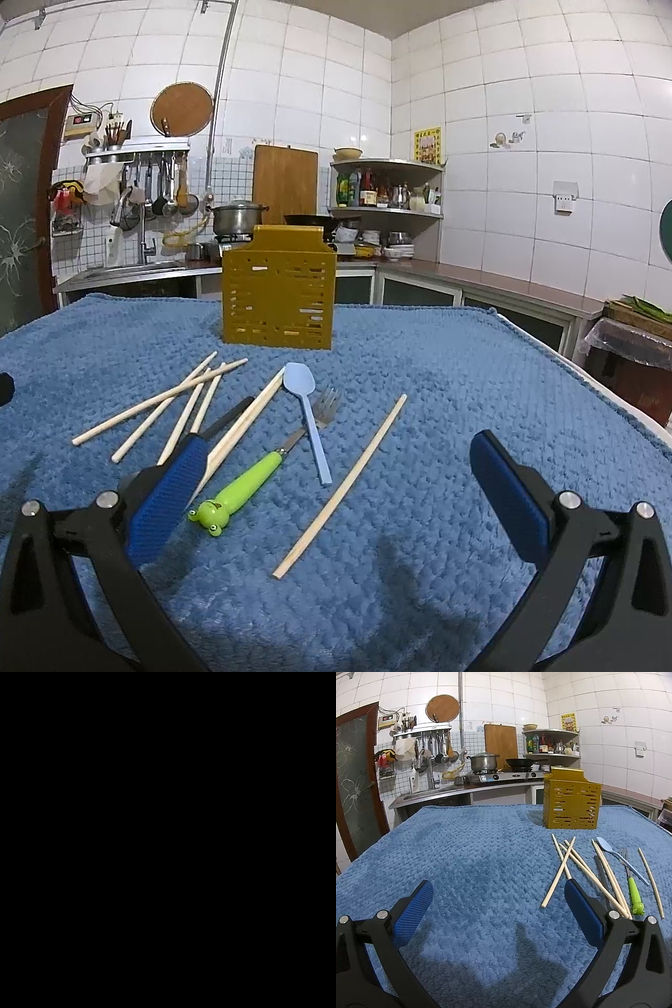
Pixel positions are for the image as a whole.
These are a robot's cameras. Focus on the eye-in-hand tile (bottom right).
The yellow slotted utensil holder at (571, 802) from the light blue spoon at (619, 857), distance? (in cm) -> 18.4
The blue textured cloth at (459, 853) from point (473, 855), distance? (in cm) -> 3.3
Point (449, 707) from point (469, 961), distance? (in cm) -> 191.1
